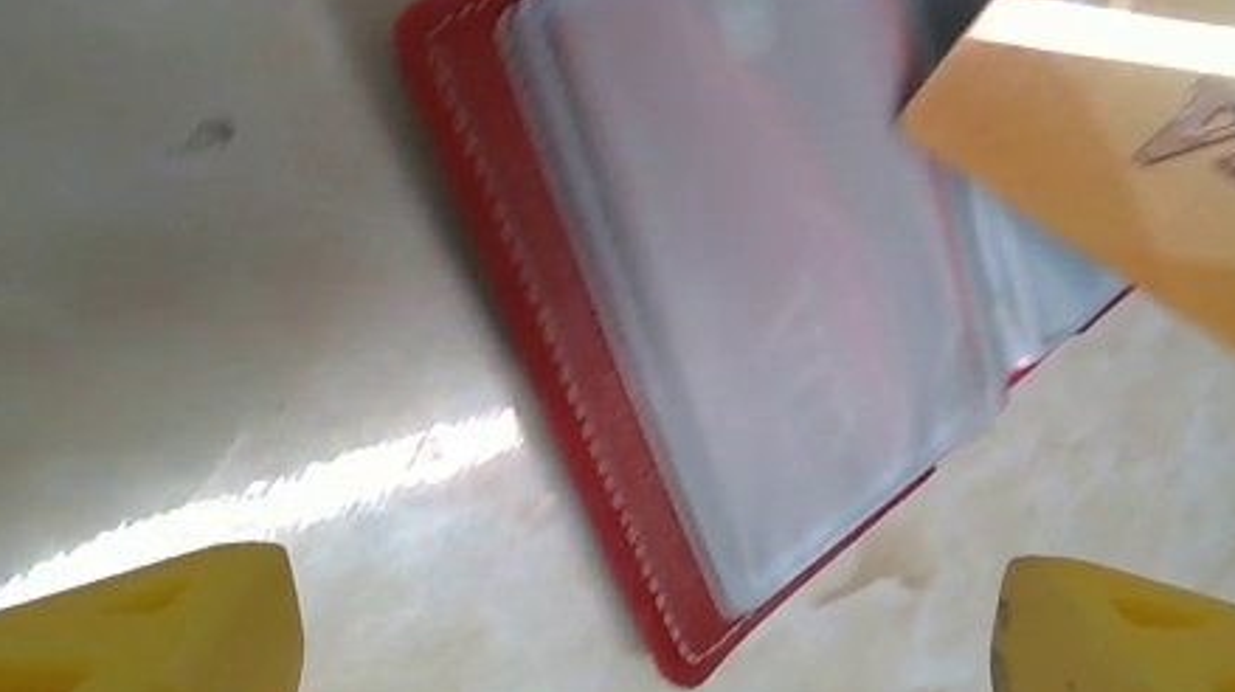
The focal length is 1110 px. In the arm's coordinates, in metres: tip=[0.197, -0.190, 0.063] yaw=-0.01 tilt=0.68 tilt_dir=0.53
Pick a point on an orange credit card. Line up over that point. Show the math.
Orange credit card: at (1160, 91)
Going straight down, the gripper lands at: (403, 432)
Gap right in the image ≈ 0.101 m
Gap up in the image ≈ 0.042 m
Image right, in the arm's axes = (cos(yaw), sin(yaw)) = (cos(-0.01), sin(-0.01)) = (1.000, -0.010)
Image up, in the arm's axes = (-sin(yaw), cos(yaw)) = (0.010, 1.000)
Move = gap right × image right + gap up × image up = 0.101 × (1.000, -0.010) + 0.042 × (0.010, 1.000) = (0.101, 0.041) m
Target = tip + move = (0.197, -0.190) + (0.101, 0.041) = (0.298, -0.149) m
Distance to move = √(0.101² + 0.041²) = 0.109 m
Lined up before moving (within 0.02 m)? 0.109 ≥ 0.02, so no
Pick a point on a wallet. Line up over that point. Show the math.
Wallet: at (766, 310)
Going straight down, the gripper lands at: (403, 432)
Gap right in the image ≈ 0.049 m
Gap up in the image ≈ 0.011 m
Image right, in the arm's axes = (cos(yaw), sin(yaw)) = (cos(-0.01), sin(-0.01)) = (1.000, -0.010)
Image up, in the arm's axes = (-sin(yaw), cos(yaw)) = (0.010, 1.000)
Move = gap right × image right + gap up × image up = 0.049 × (1.000, -0.010) + 0.011 × (0.010, 1.000) = (0.049, 0.011) m
Target = tip + move = (0.197, -0.190) + (0.049, 0.011) = (0.246, -0.179) m
Distance to move = √(0.049² + 0.011²) = 0.050 m
Lined up before moving (within 0.02 m)? 0.050 ≥ 0.02, so no
